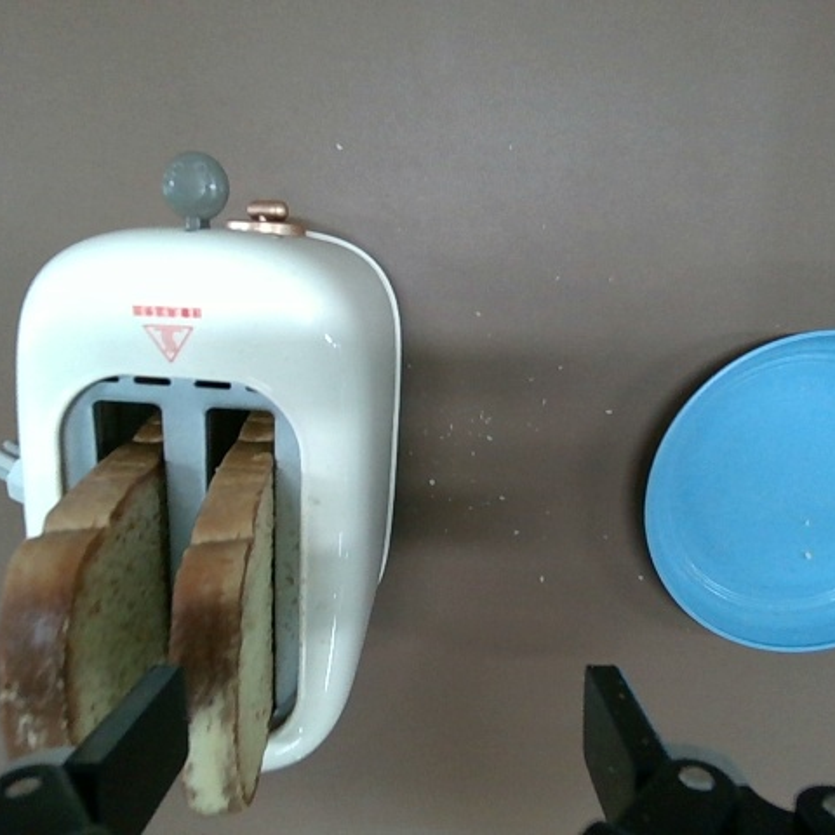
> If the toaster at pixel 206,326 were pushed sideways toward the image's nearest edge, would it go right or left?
Left.
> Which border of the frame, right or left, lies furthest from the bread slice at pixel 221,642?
Right.
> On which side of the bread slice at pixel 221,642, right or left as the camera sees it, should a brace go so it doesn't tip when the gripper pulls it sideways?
Right.
